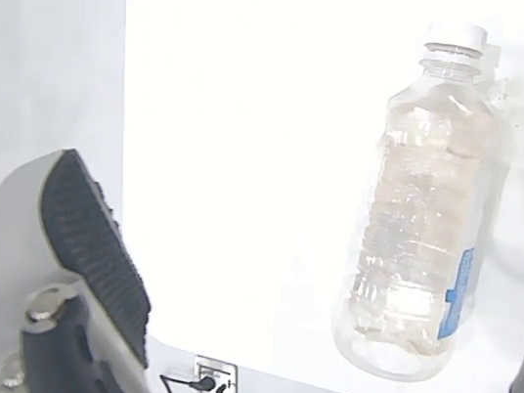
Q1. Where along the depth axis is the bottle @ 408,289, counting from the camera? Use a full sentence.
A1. The estimated depth of the bottle @ 408,289 from the camera is 28.5 centimetres.

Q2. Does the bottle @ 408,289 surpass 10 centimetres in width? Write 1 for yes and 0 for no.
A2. 0

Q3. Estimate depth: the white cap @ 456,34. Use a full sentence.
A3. The estimated depth of the white cap @ 456,34 from the camera is 25.9 centimetres.

